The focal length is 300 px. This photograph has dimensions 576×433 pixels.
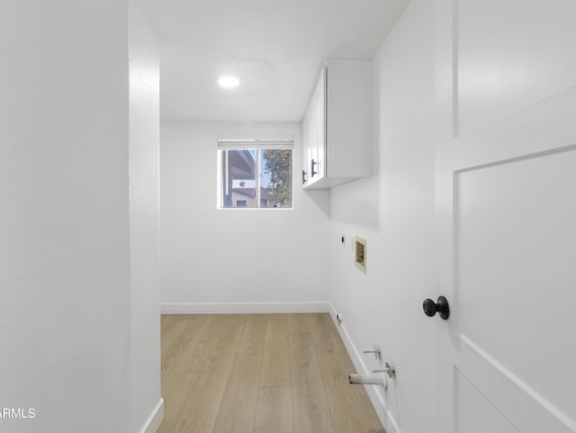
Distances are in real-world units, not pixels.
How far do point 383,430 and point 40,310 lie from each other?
179 cm

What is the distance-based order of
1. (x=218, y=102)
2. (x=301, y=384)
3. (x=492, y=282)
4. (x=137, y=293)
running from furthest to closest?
(x=218, y=102), (x=301, y=384), (x=137, y=293), (x=492, y=282)

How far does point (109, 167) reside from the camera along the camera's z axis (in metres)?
1.01

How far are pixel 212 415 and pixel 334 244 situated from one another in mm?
1964

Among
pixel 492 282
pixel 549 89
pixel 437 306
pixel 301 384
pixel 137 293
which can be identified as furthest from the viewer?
pixel 301 384

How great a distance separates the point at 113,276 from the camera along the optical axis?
3.40ft

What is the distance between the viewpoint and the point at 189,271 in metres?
3.58

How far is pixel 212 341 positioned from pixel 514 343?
2685 mm

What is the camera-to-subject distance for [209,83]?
2.44 metres

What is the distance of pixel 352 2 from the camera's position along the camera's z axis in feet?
4.77

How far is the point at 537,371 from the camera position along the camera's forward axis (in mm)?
574

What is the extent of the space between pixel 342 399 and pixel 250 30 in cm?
232

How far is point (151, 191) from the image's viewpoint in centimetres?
167

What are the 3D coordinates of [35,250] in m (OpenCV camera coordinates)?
(-0.57, 0.08, 0.68)

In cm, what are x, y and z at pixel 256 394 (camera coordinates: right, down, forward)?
(-21, 119, 201)

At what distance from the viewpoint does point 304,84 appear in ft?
8.07

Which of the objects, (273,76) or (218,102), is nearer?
(273,76)

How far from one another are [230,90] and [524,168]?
2423 mm

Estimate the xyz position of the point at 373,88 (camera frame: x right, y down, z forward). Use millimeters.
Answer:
(564, -847, 1995)

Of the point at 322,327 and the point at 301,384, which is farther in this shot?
the point at 322,327

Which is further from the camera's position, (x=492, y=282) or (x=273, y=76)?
(x=273, y=76)

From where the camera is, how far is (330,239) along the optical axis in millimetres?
3530

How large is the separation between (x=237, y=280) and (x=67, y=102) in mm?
3002
